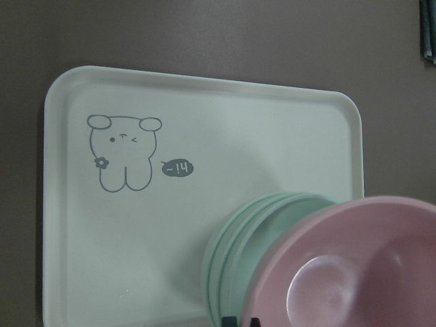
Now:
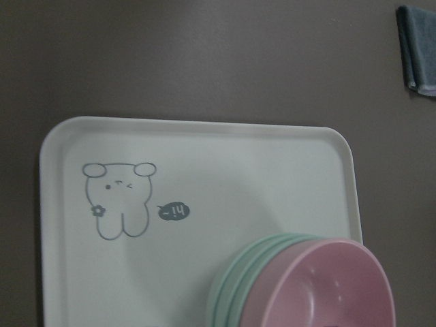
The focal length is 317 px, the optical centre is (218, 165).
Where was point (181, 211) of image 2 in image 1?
[185, 168]
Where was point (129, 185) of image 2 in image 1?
[133, 139]
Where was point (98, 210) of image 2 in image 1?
[101, 162]
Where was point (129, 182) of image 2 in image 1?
[133, 136]
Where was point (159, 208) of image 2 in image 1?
[163, 163]
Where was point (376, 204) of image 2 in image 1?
[380, 174]
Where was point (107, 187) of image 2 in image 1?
[112, 139]
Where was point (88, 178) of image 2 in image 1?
[92, 129]
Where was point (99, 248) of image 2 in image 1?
[103, 199]
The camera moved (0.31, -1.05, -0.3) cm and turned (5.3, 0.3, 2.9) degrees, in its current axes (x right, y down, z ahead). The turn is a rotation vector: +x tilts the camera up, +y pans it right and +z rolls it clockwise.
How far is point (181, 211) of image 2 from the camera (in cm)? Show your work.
Same point in image 1: (185, 168)
Lens distortion: small
Corrected for the turn = (185, 168) rotated by (-5.3, -0.3, -2.9) degrees = (184, 199)
Parallax in y = 199 - 211 = -12 px
Pixels from centre = 199 - 165 = 34 px
Depth = (focal length * move down - pixels from centre * move ahead) / parallax = (317 * (-1.05) - 34 * (-0.3)) / (-12) = (-332.85 - (-10.2)) / (-12) = -322.65 / (-12) = 26.9 cm
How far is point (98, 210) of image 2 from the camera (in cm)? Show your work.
Same point in image 1: (101, 162)
Lens distortion: small
Corrected for the turn = (101, 162) rotated by (-5.3, -0.3, -2.9) degrees = (99, 197)
Parallax in y = 197 - 210 = -13 px
Pixels from centre = 197 - 165 = 32 px
Depth = (focal length * move down - pixels from centre * move ahead) / parallax = (317 * (-1.05) - 32 * (-0.3)) / (-13) = (-332.85 - (-9.6)) / (-13) = -323.25 / (-13) = 24.9 cm
